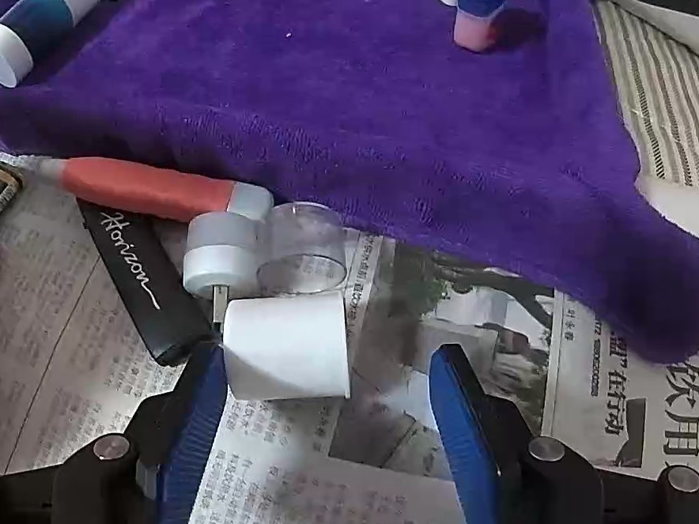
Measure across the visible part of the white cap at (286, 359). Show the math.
True size ≈ 2.6 cm
Opposite edges: (282, 297), (289, 398)
Apparent size = √((289 − 282)² + (398 − 297)²) = 101 px
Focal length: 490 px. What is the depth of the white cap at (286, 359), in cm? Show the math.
Distance = focal length × true size ÷ apparent size = 490 × 2.6 ÷ 101 = 12.6 cm
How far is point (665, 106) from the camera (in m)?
0.192
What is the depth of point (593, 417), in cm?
12.4
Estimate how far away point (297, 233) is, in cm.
14.4
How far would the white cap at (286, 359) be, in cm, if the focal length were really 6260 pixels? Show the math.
Distance = focal length × true size ÷ apparent size = 6260 × 2.6 ÷ 101 = 161.1 cm
